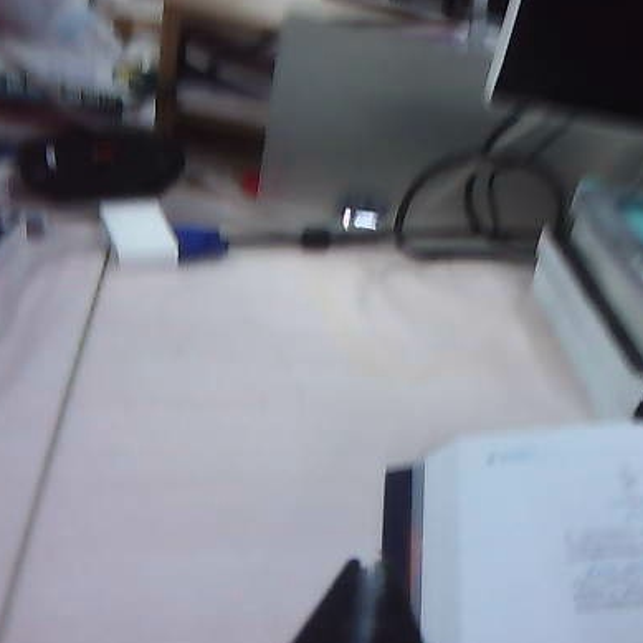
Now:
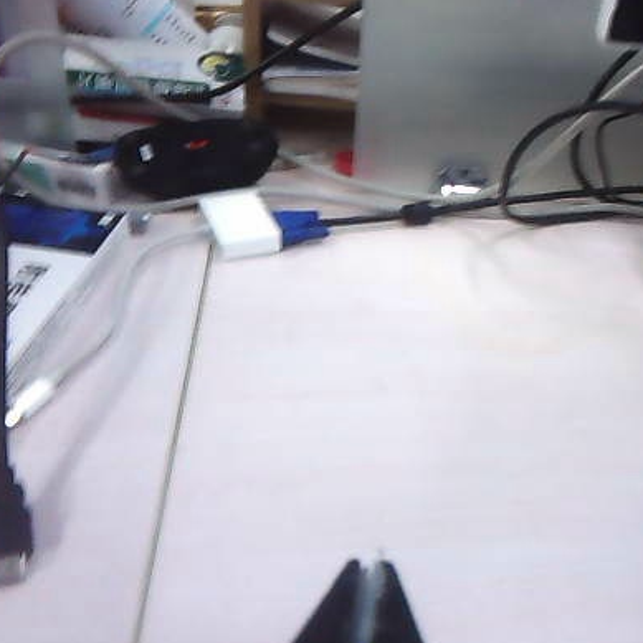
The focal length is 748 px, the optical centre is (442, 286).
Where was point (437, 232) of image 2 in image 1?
[332, 260]
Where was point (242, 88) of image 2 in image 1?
[154, 103]
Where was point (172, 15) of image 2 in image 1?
[91, 28]
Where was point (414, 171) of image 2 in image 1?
[315, 198]
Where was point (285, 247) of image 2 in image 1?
[182, 261]
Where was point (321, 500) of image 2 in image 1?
[194, 502]
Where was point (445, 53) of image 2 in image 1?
[353, 94]
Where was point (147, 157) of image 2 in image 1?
[52, 164]
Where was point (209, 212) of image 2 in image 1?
[109, 223]
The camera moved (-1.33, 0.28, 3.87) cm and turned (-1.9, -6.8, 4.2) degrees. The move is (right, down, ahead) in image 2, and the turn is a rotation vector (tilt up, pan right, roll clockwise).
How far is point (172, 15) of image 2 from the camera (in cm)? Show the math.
Match in image 1: (91, 28)
Lens distortion: small
Without the rotation = (91, 28) rotated by (1.9, 6.8, -4.2) degrees = (173, 35)
Parallax in y = 35 - 15 = 20 px
Pixels from centre = 35 - 286 = -251 px
Depth = (focal length * move down - pixels from centre * move ahead) / parallax = (748 * 0.28 - (-251) * 3.87) / 20 = (209.44 - (-971.37)) / 20 = 1180.81 / 20 = 59.0 cm
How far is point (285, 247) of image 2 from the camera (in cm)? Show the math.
Match in image 1: (182, 261)
Lens distortion: small
Without the rotation = (182, 261) rotated by (1.9, 6.8, -4.2) degrees = (276, 253)
Parallax in x = 276 - 285 = -9 px, too small to triangulate
Depth by eye ≈ 50.6 cm
